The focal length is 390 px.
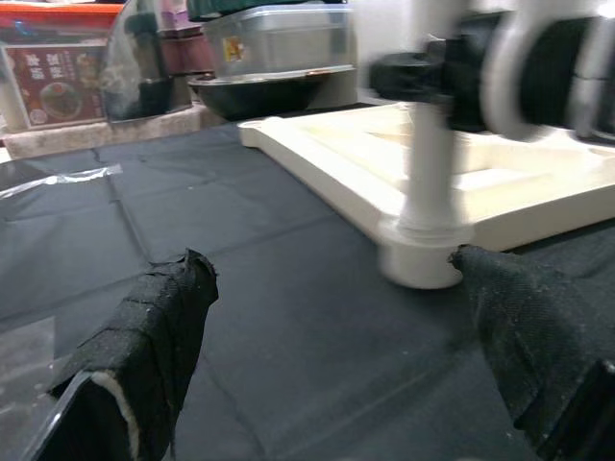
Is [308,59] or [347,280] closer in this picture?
[347,280]

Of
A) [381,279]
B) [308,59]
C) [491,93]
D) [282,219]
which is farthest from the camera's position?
[308,59]

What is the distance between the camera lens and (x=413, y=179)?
221 mm

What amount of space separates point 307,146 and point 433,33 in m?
0.314

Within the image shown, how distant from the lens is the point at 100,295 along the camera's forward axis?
0.968 ft

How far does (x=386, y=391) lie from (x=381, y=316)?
59 millimetres

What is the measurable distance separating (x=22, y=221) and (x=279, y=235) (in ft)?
0.974

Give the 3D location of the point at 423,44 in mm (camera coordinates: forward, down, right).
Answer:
(181, -86, 53)

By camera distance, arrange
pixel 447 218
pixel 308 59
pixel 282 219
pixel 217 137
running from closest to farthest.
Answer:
pixel 447 218, pixel 282 219, pixel 217 137, pixel 308 59

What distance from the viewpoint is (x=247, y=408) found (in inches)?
7.69

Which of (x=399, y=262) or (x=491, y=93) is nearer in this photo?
(x=491, y=93)

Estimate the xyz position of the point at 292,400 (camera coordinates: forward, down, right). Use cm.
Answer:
(19.8, 8.7, -0.9)

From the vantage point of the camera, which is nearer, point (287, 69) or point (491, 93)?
point (491, 93)

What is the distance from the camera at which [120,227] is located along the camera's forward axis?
401 mm

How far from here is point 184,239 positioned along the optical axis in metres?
0.367

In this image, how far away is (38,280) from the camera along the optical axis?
31.6cm

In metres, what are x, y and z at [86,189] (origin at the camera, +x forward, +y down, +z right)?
(0.512, -0.052, -0.294)

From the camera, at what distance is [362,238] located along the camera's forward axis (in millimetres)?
346

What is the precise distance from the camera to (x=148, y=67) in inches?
41.88

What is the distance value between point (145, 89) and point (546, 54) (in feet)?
3.575

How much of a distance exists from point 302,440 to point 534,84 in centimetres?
18.6

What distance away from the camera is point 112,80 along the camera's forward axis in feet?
3.305
